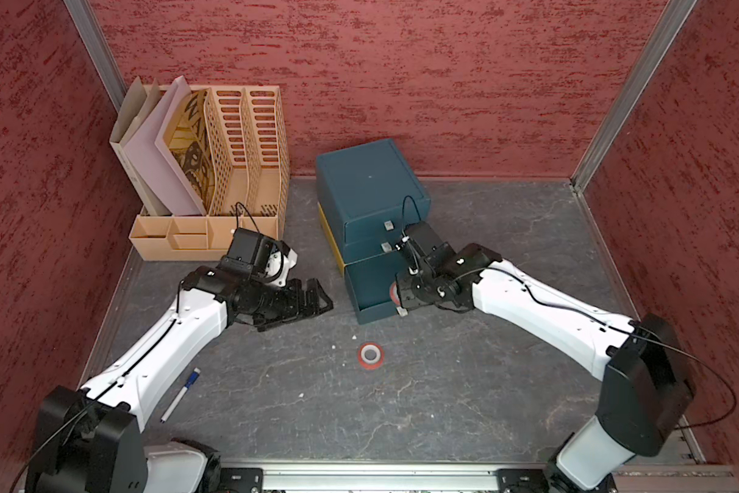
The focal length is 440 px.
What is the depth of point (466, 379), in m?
0.884
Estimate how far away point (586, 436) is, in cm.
57.3
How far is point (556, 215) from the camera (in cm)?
117.0
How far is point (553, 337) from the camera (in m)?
0.517
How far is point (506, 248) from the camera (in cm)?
109.7
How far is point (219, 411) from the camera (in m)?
0.842
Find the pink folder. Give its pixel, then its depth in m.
(167, 194), 1.007 m
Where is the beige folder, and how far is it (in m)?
(149, 205), 1.010 m
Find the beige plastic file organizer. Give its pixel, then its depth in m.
(241, 186), 1.195 m
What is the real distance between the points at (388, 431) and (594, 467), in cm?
35.1
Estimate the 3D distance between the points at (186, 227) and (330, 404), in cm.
52.7
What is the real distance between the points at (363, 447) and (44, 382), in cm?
59.9
